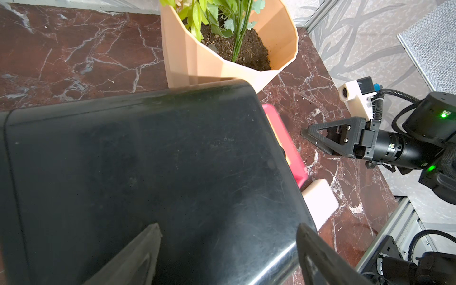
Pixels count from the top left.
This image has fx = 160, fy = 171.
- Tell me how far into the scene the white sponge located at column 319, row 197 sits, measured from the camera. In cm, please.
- Approximately 38 centimeters.
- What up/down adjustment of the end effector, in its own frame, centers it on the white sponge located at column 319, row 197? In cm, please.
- Down by 19 centimeters.
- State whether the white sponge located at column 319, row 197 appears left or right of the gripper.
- Right.
